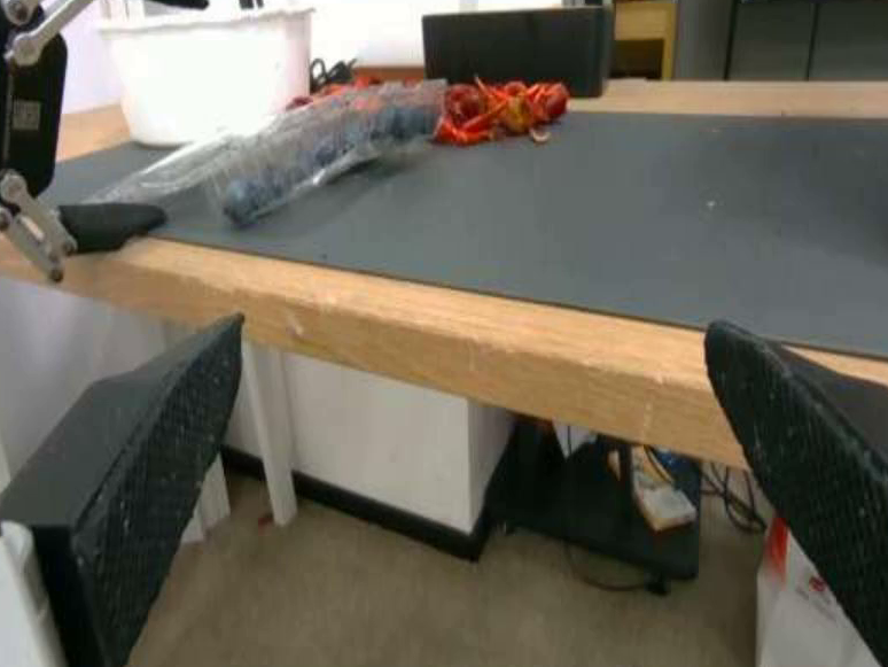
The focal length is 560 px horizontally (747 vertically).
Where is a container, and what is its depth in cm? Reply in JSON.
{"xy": [200, 75], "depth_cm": 51.7}
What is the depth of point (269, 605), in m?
1.15
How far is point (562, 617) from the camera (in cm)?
106.5
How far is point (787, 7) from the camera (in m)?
2.20
